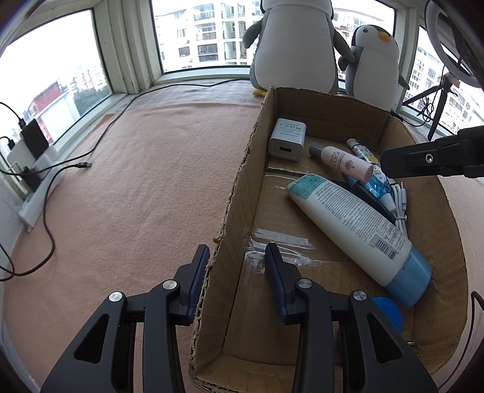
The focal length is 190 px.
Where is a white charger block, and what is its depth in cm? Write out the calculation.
Position in the image: (286, 140)
Opposite edges: (270, 135), (304, 143)
Apparent size = √((304 - 270)² + (143 - 135)²) = 35 px
Real size ≈ 3.4 cm
Distance = focal length · real size / apparent size = 190 · 3.4 / 35 = 18.5 cm
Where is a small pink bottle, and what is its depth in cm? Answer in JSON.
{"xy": [345, 161], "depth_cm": 14.7}
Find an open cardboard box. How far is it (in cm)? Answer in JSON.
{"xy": [236, 193], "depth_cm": 9.4}
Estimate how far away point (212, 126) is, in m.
0.245
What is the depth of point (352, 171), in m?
0.143
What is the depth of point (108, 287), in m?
0.117
